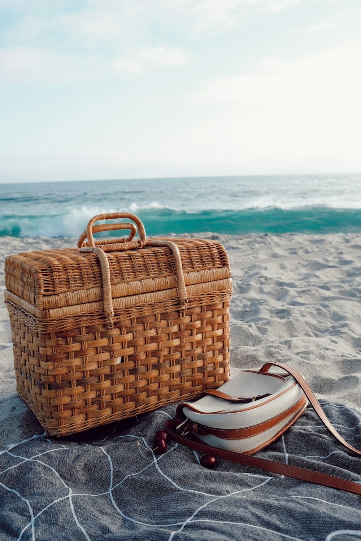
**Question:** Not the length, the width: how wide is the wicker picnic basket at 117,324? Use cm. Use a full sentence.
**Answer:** The real-world width of the wicker picnic basket at 117,324 is close to 42.2 centimetres.

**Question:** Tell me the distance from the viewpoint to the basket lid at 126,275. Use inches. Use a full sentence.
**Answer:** The estimated depth of the basket lid at 126,275 from the camera is 41.2 inches.

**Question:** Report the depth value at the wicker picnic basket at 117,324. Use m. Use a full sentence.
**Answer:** From the viewpoint of this photo, the wicker picnic basket at 117,324 is 1.041 metres away.

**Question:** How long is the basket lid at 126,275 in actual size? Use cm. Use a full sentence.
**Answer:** The overall length of the basket lid at 126,275 works out to 40.8 centimetres.

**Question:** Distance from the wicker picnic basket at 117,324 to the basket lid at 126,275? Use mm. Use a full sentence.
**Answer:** A straight line from the basket lid at 126,275 to the wicker picnic basket at 117,324 would be 92 millimetres long.

